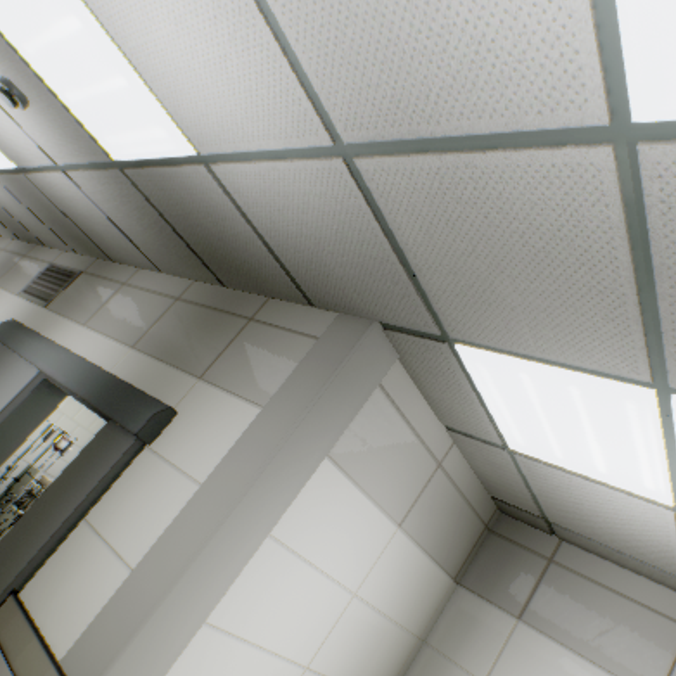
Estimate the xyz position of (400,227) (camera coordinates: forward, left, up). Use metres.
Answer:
(2.17, -0.25, 0.41)

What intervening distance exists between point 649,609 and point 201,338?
3.50m

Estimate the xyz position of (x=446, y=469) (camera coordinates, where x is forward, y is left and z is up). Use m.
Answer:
(3.68, -0.77, -0.92)

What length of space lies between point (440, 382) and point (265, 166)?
1.41 m

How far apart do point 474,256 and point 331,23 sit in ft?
2.73

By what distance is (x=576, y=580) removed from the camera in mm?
3631

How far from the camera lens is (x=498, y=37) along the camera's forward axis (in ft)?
4.41

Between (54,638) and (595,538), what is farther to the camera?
(595,538)

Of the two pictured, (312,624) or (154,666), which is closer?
(154,666)

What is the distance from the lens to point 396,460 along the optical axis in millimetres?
3315

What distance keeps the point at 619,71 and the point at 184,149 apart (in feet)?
6.90

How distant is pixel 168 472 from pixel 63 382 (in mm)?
1546

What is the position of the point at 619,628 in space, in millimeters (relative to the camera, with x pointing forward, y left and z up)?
(3279, -1883, -1940)

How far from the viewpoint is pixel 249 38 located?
6.35ft

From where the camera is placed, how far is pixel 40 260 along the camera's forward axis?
6.98 m

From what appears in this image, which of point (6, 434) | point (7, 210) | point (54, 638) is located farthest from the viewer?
point (7, 210)

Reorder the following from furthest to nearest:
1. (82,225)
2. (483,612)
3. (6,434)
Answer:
(82,225), (6,434), (483,612)

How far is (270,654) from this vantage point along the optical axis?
2.90 meters

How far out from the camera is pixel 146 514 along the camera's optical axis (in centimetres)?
289

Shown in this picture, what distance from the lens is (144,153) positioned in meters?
3.17

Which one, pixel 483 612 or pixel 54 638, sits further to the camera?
pixel 483 612

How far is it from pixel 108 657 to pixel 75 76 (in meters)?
2.66

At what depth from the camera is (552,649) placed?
134 inches
